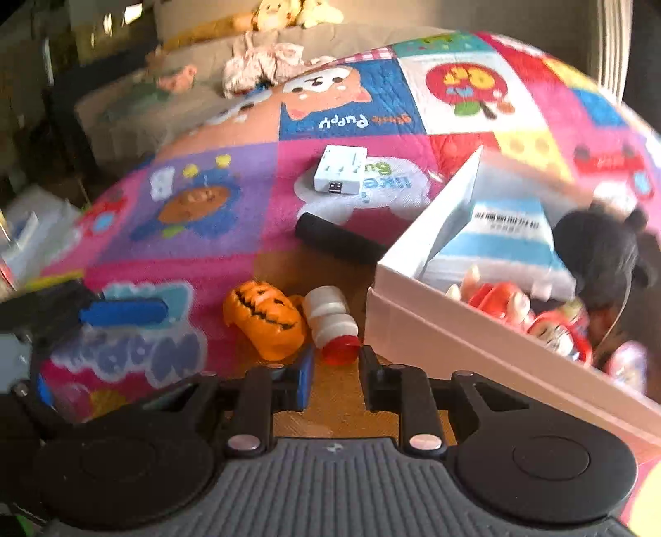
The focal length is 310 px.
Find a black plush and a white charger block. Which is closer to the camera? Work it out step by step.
Black plush: pixel (597, 247), depth ≈ 14.3 cm
White charger block: pixel (341, 172), depth ≈ 29.8 cm
Depths: 14.3 < 29.8
Closer to the camera: black plush
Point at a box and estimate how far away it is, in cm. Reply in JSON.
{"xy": [414, 325], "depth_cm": 13.8}
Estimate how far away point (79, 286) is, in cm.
15.2
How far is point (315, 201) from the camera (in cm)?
29.5
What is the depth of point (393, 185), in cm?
31.3
